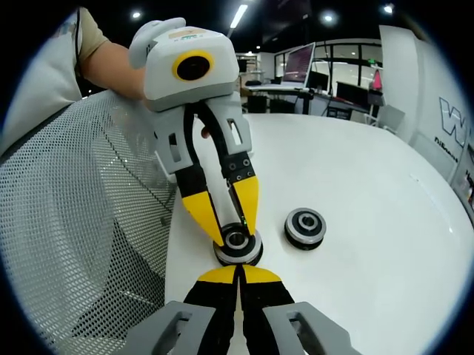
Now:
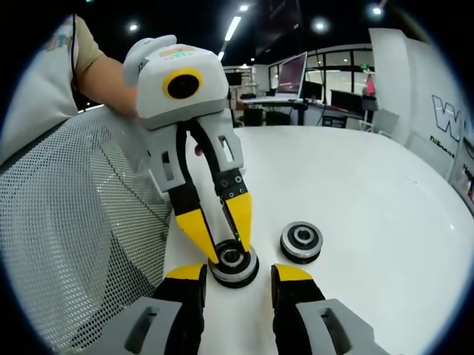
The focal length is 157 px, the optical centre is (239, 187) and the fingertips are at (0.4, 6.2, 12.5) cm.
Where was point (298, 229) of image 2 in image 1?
[302, 215]
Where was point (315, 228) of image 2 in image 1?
[319, 215]
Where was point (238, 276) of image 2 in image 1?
[243, 259]
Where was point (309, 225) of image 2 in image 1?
[313, 212]
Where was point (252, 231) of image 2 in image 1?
[258, 215]
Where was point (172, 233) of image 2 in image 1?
[177, 215]
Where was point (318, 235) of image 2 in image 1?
[322, 222]
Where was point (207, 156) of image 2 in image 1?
[215, 139]
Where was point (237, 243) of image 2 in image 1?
[242, 227]
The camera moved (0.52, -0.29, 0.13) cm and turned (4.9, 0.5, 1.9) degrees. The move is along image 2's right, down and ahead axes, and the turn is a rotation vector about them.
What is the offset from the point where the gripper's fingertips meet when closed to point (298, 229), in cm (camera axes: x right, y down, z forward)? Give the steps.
In image 1: (302, 215)
Lens distortion: small
Corrected for the turn = (302, 215) rotated by (-4.9, -0.5, -1.9) degrees = (303, 227)
Shift in x = 303 - 298 = 5 px, too small to triangulate
Depth by eye ~ 14.1 cm
Right of the camera ~ 5.7 cm
Down from the camera ~ 4.1 cm
Offset = (right, down, depth) - fingertips = (5.7, 4.1, 14.1) - (0.4, 6.2, 12.5) = (5.3, -2.1, 1.6) cm
If I closed now, would that point be between the fingertips? no
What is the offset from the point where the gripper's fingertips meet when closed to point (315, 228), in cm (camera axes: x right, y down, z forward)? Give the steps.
In image 1: (319, 215)
Lens distortion: too large to triangulate
Depth by eye ~ 14.3 cm
Right of the camera ~ 7.8 cm
Down from the camera ~ 4.2 cm
Offset = (right, down, depth) - fingertips = (7.8, 4.2, 14.3) - (0.4, 6.2, 12.5) = (7.4, -2.0, 1.8) cm
If I closed now, would that point be between the fingertips? no
